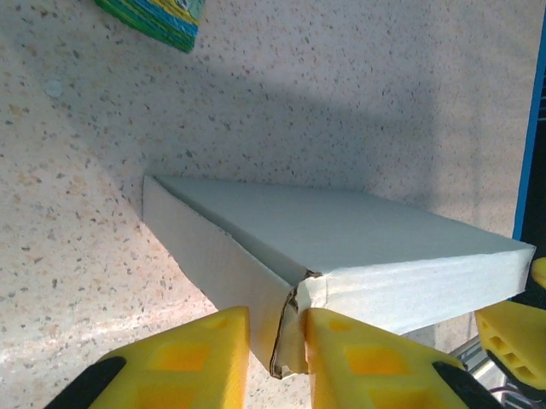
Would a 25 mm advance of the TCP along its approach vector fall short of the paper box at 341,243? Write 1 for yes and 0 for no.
1
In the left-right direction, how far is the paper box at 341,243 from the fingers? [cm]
Right by 2.4 cm
